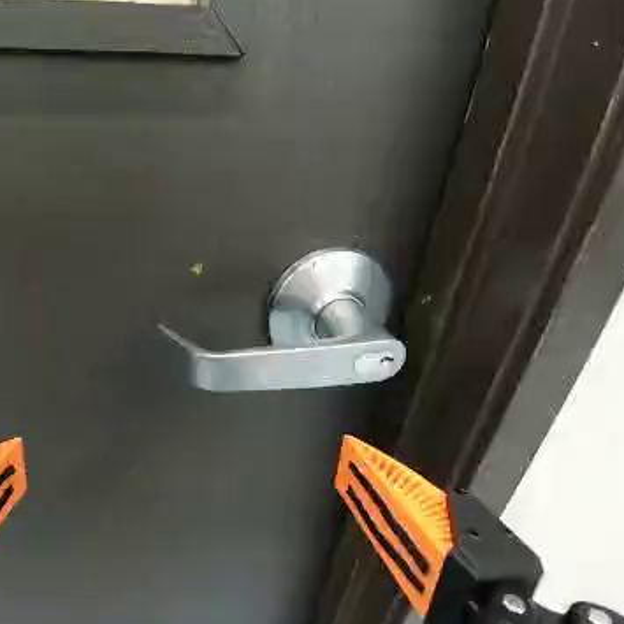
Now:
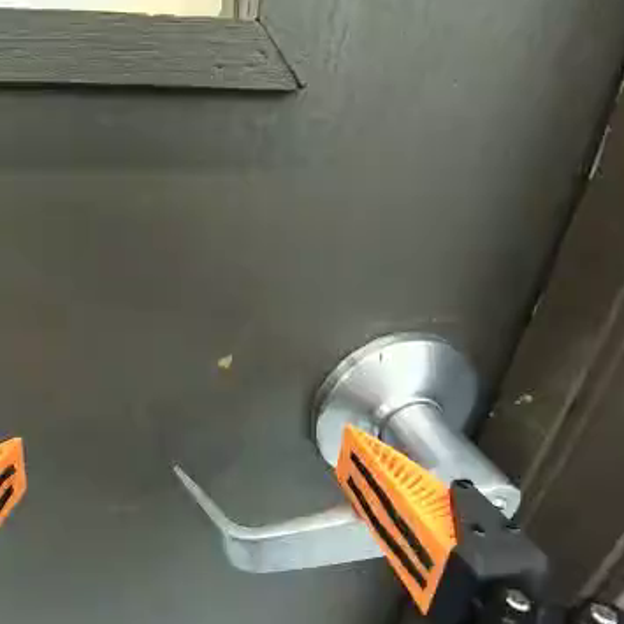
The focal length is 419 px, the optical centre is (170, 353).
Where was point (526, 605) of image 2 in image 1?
on the gripper
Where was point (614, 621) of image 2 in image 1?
on the gripper
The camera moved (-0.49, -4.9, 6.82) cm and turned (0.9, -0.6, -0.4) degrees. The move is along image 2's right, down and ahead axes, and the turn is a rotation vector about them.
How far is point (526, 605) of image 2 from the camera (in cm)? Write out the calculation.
Same point in image 1: it moves with the camera, so can't triangulate
Estimated depth ~ 10.4 cm
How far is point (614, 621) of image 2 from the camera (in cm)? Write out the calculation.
Same point in image 1: it moves with the camera, so can't triangulate
Estimated depth ~ 9.5 cm
